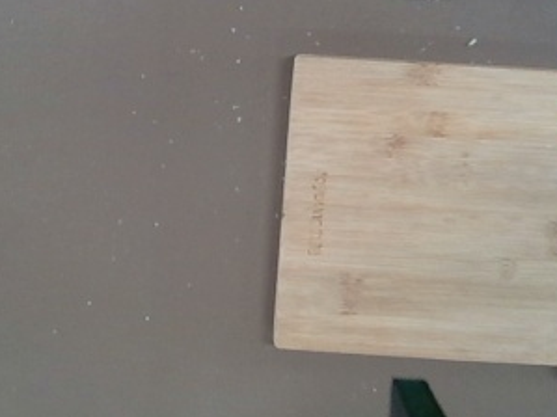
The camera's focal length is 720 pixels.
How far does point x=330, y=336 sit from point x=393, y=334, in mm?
approximately 51 millimetres
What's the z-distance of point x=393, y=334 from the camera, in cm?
approximately 60.1 centimetres
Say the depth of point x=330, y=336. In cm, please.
approximately 60.0 centimetres
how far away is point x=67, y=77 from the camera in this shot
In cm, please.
approximately 54.0 centimetres
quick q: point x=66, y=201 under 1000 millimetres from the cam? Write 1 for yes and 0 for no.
1
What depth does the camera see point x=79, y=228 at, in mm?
approximately 578 millimetres
